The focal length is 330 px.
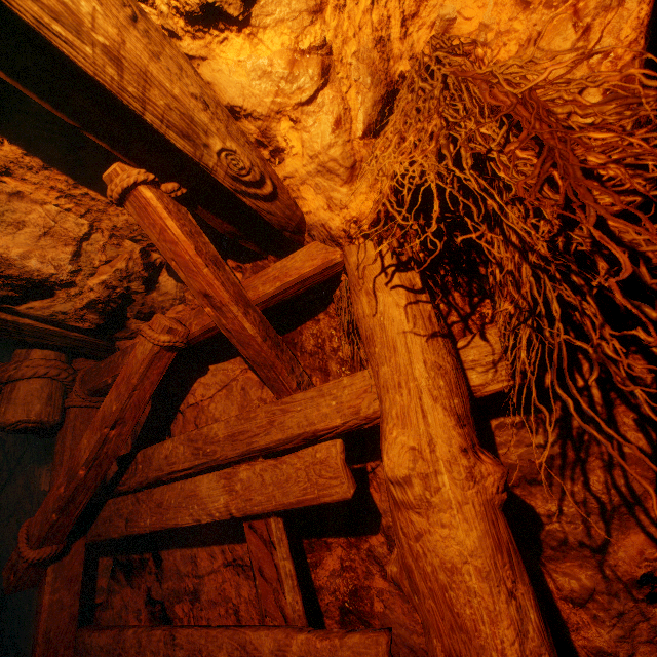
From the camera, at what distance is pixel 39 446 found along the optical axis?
3258 millimetres

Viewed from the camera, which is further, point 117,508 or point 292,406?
point 117,508

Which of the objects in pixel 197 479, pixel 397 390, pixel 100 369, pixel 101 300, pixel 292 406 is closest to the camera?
pixel 397 390

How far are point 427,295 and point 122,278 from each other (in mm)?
1934

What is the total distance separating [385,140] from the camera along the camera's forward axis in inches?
46.1

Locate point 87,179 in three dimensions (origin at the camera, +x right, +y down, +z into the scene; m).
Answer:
(-1.24, -0.77, 1.69)

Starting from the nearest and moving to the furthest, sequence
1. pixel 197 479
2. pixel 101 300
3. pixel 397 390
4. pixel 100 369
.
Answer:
pixel 397 390
pixel 197 479
pixel 101 300
pixel 100 369

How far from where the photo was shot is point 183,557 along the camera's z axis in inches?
89.9

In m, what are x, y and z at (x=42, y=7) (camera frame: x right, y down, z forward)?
(-0.72, -0.80, 0.82)

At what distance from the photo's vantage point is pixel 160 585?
230cm

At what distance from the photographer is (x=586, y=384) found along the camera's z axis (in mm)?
1368

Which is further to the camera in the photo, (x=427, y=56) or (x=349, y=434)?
(x=349, y=434)

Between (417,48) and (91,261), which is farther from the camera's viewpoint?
(91,261)

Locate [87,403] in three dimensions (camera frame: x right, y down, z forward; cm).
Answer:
(-186, 58, 254)

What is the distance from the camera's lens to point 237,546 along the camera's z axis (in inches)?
83.1

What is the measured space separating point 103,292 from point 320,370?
152 cm

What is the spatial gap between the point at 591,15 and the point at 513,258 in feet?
2.37

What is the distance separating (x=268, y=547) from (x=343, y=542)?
47 cm

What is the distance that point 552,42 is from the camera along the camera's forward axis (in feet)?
3.43

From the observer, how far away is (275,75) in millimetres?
1136

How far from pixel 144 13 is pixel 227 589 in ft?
9.33

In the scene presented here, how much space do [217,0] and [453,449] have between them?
1.57m

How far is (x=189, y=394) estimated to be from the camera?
8.07ft
